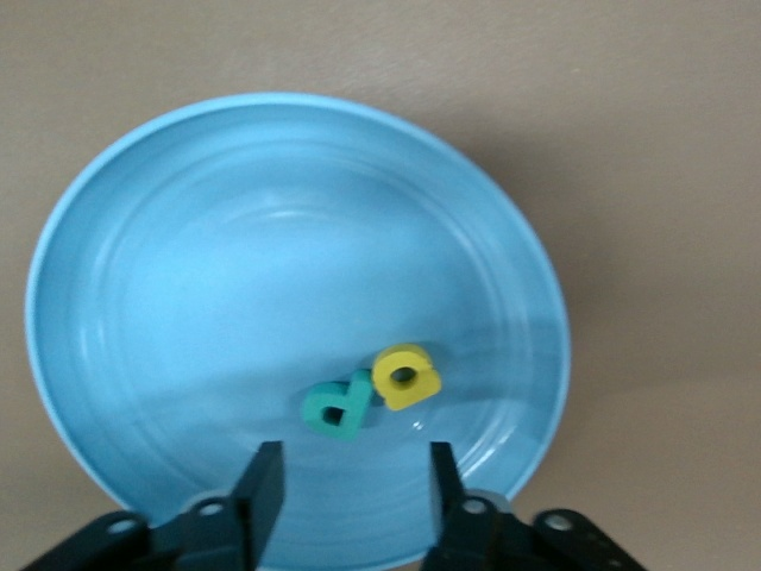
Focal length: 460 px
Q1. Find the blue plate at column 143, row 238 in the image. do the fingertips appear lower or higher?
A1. In the image, the fingertips appear lower than the blue plate at column 143, row 238.

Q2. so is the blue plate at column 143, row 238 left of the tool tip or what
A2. yes

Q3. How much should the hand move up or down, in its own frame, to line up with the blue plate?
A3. Looks like 3.2in up.

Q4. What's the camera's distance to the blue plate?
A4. The depth is 6.7in.

